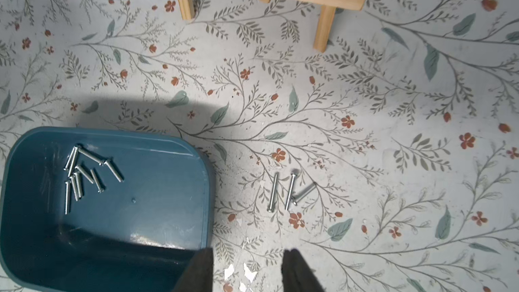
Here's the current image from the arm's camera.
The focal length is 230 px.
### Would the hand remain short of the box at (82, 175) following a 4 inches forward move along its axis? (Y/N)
Y

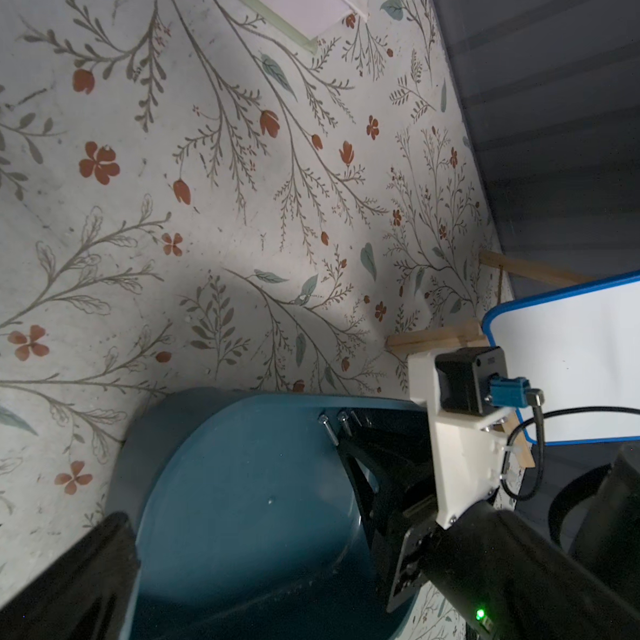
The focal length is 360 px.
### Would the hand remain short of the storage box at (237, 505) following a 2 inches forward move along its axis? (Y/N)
Y

